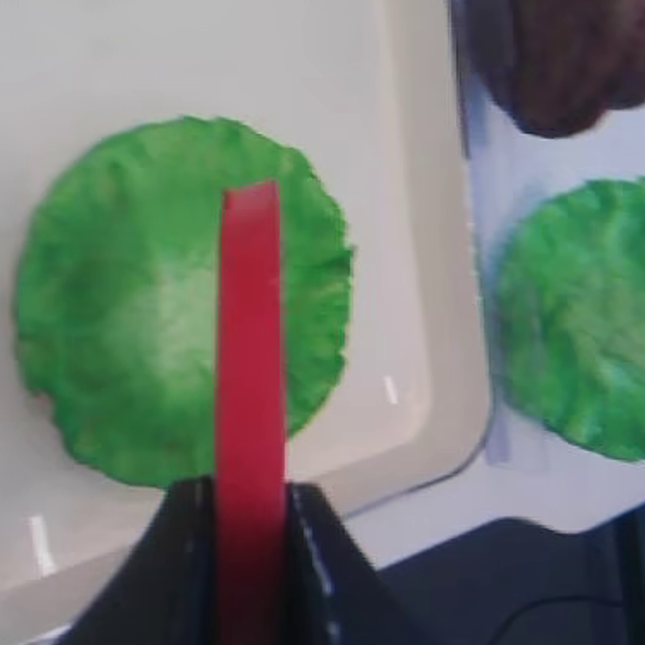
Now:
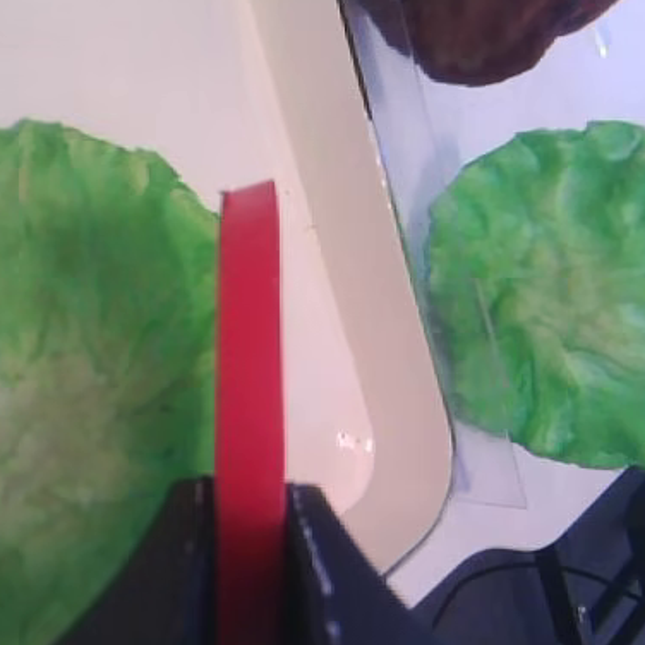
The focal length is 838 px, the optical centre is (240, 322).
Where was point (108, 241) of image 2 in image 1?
hidden
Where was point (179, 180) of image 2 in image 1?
[311, 172]
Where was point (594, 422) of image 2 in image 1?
[618, 419]
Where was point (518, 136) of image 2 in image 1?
[587, 182]
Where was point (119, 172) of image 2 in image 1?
[271, 159]
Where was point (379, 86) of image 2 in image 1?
[486, 134]
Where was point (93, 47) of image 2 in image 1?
[269, 74]
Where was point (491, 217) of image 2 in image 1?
[557, 243]
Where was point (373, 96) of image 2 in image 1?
[476, 139]
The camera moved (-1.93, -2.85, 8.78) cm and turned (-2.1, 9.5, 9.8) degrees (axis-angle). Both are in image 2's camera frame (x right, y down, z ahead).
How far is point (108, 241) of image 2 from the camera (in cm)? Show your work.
Same point in image 1: hidden, so can't triangulate
Estimated depth ≈ 18.4 cm
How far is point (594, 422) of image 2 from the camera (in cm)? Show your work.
Same point in image 1: (618, 419)
Lens distortion: small
Without the rotation = (618, 419) rotated by (2.1, -9.5, -9.8) degrees = (469, 333)
Disparity in x = 469 − 594 = -125 px
Pixels from centre = 469 − 240 = 229 px
Depth = (focal length × move right − pixels from centre × move ahead) ÷ disparity = (838 × (-1.93) − 229 × 8.78) ÷ (-125) = (-1617.34 − 2010.62) ÷ (-125) = -3627.96 ÷ (-125) = 29.0 cm
